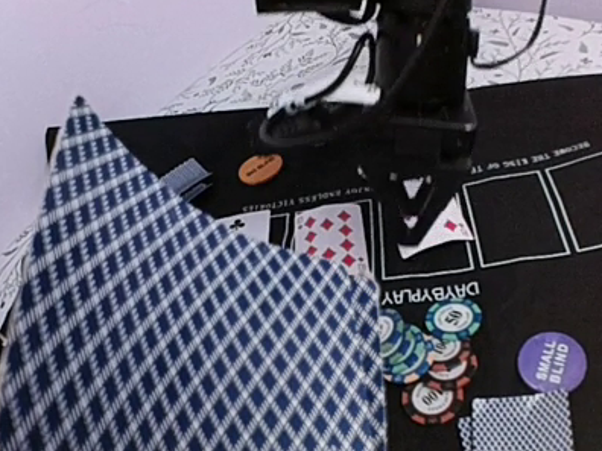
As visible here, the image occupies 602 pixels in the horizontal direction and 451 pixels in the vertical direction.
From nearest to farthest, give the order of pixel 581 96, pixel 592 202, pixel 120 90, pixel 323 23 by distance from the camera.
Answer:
pixel 592 202, pixel 581 96, pixel 120 90, pixel 323 23

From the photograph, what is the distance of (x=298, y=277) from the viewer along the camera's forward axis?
87 mm

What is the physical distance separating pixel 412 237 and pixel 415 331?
0.063 meters

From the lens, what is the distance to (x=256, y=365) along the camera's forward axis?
7.2cm

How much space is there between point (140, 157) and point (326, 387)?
564 mm

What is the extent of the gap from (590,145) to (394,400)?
289 mm

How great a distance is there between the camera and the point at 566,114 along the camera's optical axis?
452mm

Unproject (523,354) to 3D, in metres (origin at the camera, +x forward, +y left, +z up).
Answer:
(0.310, -0.146, -0.082)

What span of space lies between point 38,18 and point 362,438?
650 millimetres

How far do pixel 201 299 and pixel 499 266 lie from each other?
0.338 meters

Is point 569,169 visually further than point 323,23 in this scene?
No

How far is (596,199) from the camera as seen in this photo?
1.228ft

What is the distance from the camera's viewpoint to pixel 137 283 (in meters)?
0.066

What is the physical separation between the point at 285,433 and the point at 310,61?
680mm

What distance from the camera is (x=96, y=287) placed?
0.199ft

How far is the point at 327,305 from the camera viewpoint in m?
0.087

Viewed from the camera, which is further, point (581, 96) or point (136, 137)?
point (136, 137)

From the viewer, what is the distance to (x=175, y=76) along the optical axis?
2.416 ft

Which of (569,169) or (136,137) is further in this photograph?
(136,137)

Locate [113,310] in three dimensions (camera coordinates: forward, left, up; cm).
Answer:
(6.1, 2.3, -1.1)

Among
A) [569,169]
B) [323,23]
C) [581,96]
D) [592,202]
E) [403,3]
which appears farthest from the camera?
[323,23]

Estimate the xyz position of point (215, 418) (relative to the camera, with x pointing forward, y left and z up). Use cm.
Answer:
(6.4, 1.1, -2.5)

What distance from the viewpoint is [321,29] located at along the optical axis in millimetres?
770
